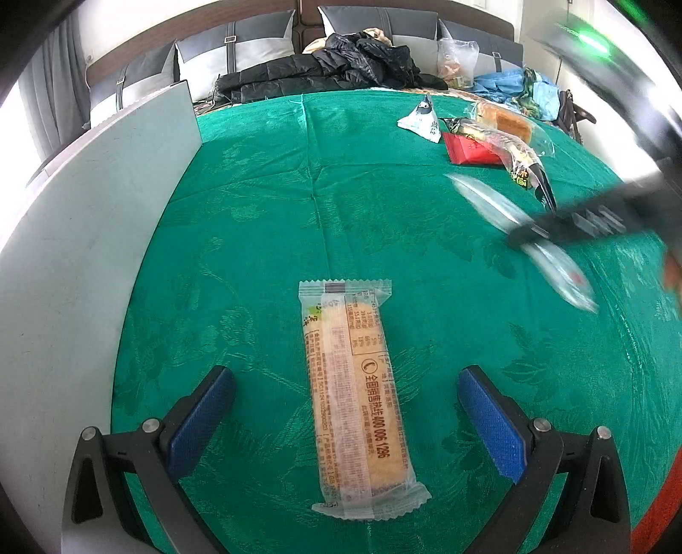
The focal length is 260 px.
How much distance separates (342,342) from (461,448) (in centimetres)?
7.3

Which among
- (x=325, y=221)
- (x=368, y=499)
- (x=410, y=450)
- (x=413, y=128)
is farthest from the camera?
(x=413, y=128)

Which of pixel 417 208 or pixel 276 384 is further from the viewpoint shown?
pixel 417 208

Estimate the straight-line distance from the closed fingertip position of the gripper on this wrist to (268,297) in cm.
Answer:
5.4

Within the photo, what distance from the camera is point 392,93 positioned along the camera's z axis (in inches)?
16.33

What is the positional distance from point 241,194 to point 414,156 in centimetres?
17.3

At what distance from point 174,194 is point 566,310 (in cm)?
35.2

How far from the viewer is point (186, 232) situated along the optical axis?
0.18m

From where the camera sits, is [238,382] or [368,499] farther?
[238,382]

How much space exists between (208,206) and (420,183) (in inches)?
7.17

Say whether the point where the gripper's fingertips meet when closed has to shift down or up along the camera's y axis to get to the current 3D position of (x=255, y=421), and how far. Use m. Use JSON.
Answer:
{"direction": "down", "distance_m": 0.023}

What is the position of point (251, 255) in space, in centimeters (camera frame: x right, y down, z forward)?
(-5.9, -2.4, 15.9)

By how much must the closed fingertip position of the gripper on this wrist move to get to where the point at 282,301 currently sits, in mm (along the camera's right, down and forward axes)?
(-33, -30, 9)

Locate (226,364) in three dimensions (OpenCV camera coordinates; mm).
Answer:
(-58, 35, 119)

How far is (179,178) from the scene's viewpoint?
22.6 centimetres

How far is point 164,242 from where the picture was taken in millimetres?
171

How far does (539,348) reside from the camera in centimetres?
11.8

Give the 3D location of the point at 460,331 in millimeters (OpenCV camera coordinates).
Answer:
(61, 20, 127)

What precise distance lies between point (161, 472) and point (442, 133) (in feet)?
1.22

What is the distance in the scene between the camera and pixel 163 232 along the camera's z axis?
0.587 feet

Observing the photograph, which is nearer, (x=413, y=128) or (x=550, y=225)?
(x=550, y=225)

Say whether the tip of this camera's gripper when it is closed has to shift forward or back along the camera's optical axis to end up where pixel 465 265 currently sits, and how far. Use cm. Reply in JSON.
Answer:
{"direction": "forward", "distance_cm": 2.3}

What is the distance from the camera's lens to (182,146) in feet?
0.74

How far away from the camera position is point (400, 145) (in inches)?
9.86

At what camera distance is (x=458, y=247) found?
162 millimetres

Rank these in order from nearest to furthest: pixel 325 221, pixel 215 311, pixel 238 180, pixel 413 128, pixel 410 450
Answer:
pixel 410 450, pixel 215 311, pixel 325 221, pixel 238 180, pixel 413 128

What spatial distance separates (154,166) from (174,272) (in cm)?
11.7
